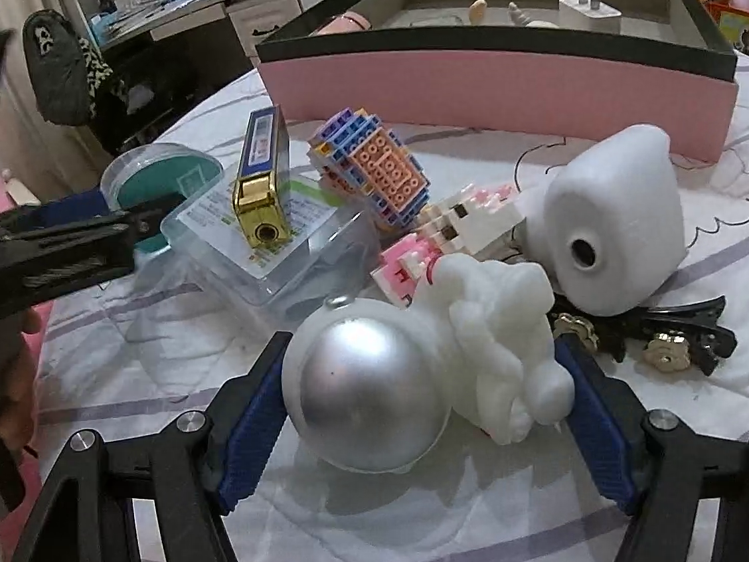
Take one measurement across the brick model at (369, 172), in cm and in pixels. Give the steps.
True span ~ 2.6 cm
Endpoints: (347, 192), (401, 144)
Span in pixels = sqrt((401 - 347)**2 + (192 - 144)**2) = 72 px
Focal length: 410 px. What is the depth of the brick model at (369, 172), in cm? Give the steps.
Depth = focal length * true span / span in pixels = 410 * 2.6 / 72 = 14.8 cm
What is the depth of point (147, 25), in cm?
122.8
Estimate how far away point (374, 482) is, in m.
0.10
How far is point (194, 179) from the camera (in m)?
0.19
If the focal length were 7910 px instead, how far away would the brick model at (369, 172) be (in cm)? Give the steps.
Depth = focal length * true span / span in pixels = 7910 * 2.6 / 72 = 285.6 cm
